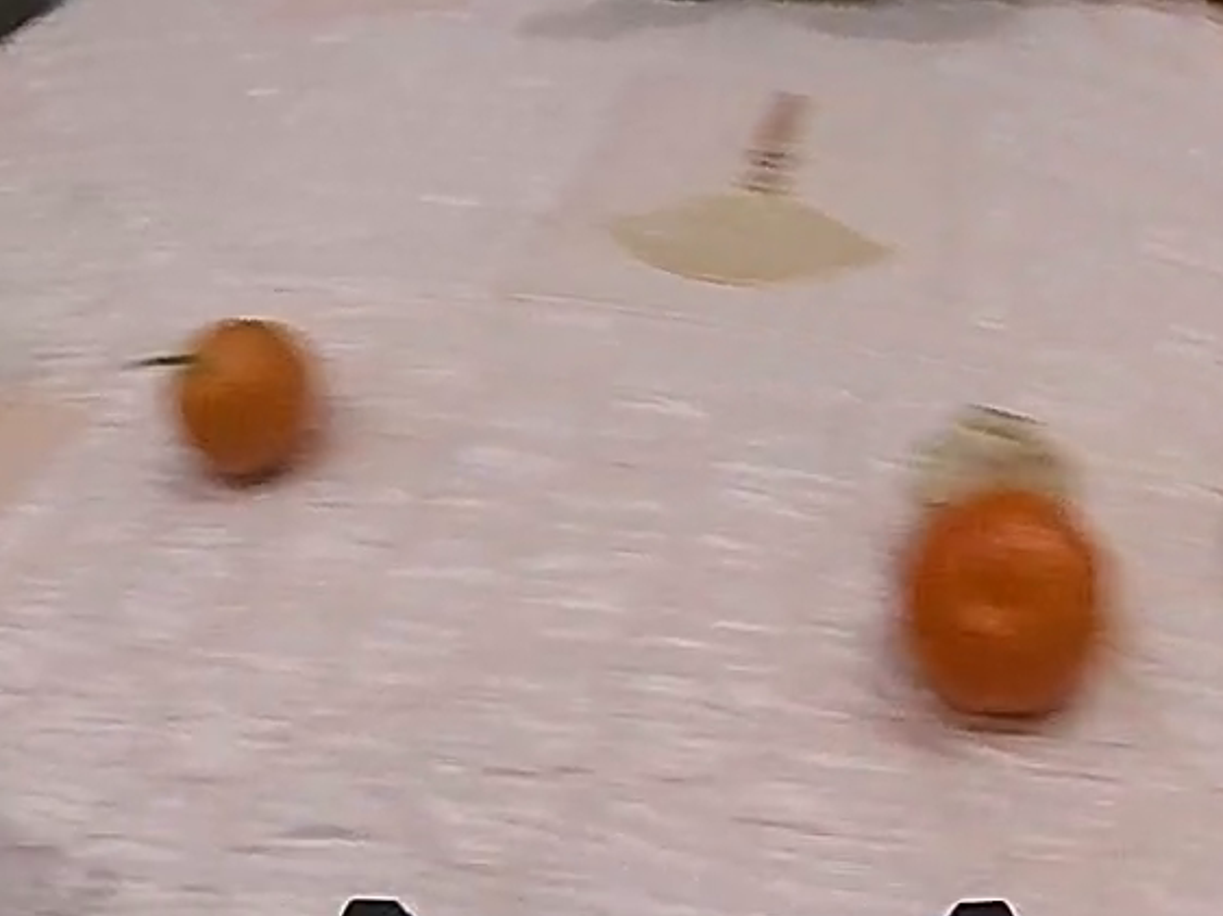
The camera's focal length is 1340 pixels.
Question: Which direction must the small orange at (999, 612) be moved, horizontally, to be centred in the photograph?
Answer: Left

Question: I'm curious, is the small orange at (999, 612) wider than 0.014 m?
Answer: Yes

